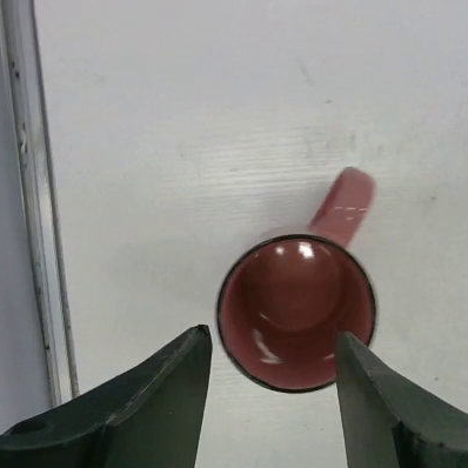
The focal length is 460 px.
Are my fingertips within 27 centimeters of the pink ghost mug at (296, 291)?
Yes
